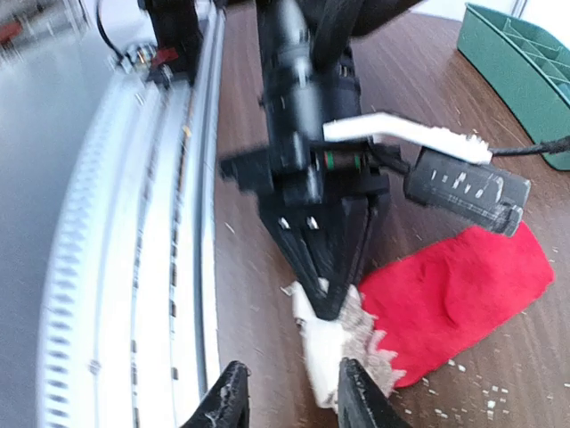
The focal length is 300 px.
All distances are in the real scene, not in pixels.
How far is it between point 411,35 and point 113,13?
21.97 inches

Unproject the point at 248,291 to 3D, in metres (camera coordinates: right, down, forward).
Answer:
(-0.028, 0.053, 0.199)

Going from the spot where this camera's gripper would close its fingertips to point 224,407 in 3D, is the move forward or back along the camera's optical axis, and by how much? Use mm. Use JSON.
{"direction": "back", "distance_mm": 27}

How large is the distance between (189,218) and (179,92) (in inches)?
6.76

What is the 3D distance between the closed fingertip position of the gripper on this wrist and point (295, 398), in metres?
0.09

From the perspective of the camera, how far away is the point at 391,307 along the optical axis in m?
0.19

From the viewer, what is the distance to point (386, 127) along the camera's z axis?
120mm

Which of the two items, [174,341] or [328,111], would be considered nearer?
[328,111]

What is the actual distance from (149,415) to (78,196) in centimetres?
19.6

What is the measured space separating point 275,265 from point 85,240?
15.8cm

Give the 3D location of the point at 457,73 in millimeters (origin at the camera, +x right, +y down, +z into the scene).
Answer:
(247, -203, 364)

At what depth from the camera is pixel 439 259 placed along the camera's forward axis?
0.668ft

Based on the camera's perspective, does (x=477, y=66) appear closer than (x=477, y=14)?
No

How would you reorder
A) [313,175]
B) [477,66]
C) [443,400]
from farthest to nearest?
[477,66]
[443,400]
[313,175]

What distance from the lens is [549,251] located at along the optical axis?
8.50 inches

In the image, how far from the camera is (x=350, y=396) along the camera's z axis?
7.5 cm

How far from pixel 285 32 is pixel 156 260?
175 millimetres

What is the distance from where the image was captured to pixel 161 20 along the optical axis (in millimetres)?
300

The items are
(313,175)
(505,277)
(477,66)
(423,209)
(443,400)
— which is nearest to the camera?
(313,175)

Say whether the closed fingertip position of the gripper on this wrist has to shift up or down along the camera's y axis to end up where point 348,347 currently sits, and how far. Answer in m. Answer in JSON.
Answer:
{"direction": "down", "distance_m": 0.023}

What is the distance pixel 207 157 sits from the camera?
10.27 inches

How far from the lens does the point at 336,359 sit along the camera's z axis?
153 millimetres

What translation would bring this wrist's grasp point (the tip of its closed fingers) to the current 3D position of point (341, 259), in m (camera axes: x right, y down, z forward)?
(0.026, -0.030, 0.063)

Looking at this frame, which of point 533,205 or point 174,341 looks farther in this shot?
point 533,205

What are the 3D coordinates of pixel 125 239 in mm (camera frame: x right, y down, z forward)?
(-128, 21, 213)

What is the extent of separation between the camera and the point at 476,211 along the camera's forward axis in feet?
0.33

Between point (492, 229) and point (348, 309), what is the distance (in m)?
0.10
